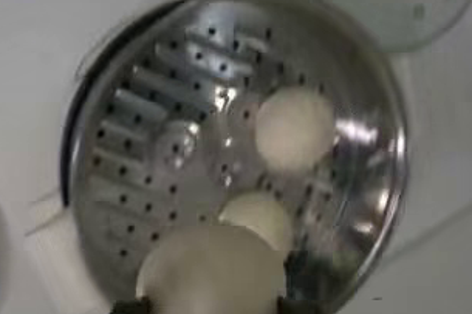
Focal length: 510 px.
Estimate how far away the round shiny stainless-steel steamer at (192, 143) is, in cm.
43.7
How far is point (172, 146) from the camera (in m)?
0.443
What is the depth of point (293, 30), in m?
0.453
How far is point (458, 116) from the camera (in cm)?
73.1
